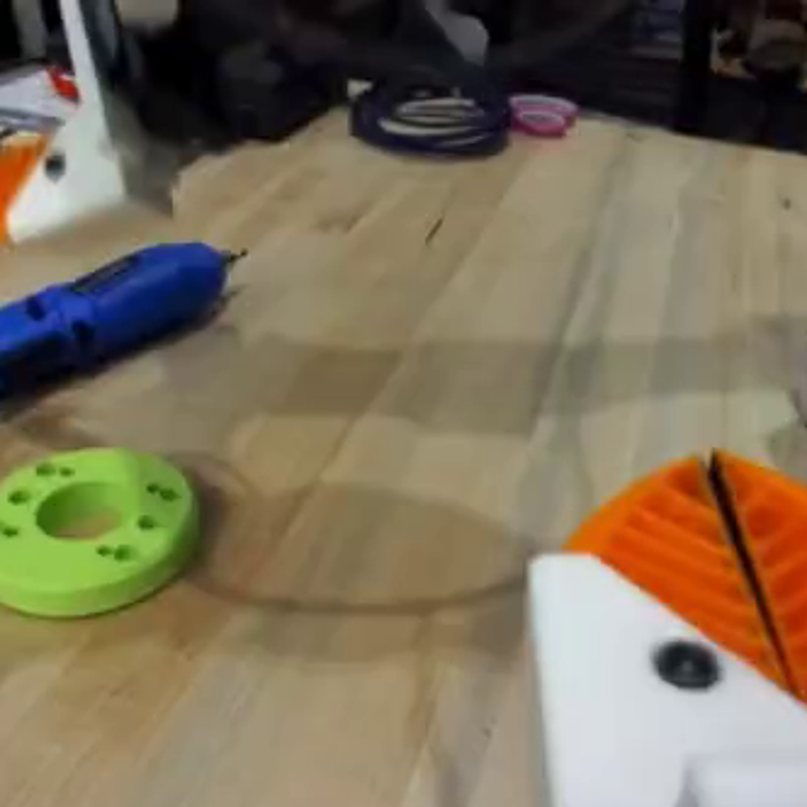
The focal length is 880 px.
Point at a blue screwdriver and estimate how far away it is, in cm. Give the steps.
Position in the image: (83, 319)
Endpoints: (36, 291), (70, 375)
Size in the image = √((70 - 36)² + (375 - 291)²) = 91 px
Actual size ≈ 4.5 cm
Distance = focal length · actual size / size in the image = 880 · 4.5 / 91 = 43.5 cm
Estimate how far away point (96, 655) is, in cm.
33.4
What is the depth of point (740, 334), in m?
0.585
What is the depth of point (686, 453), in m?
0.472
